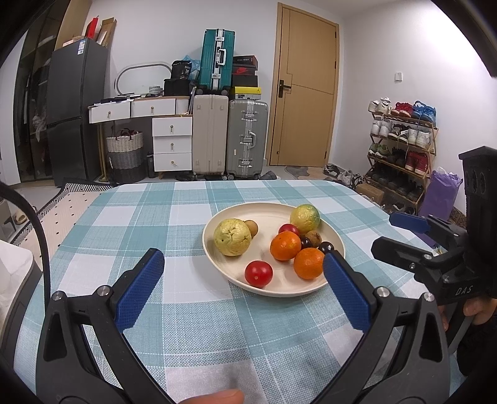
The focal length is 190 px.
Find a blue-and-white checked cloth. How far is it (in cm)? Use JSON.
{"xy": [186, 311], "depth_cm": 19.3}
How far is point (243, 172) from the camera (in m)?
1.881
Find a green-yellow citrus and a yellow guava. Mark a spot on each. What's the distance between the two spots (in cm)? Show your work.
Green-yellow citrus: pixel (305, 218), depth ≈ 32.3 cm
Yellow guava: pixel (232, 237), depth ≈ 26.1 cm
Gap in the image plane ≈ 12.6 cm
Depth gap = 32.3 − 26.1 = 6.2 cm
Straight-line distance = √(gap in the image plane² + depth gap²) = √(12.6² + 6.2²) = 14.0 cm
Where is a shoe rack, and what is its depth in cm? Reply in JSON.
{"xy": [401, 149], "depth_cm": 144.4}
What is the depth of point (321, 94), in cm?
226.6
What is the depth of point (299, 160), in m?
2.642
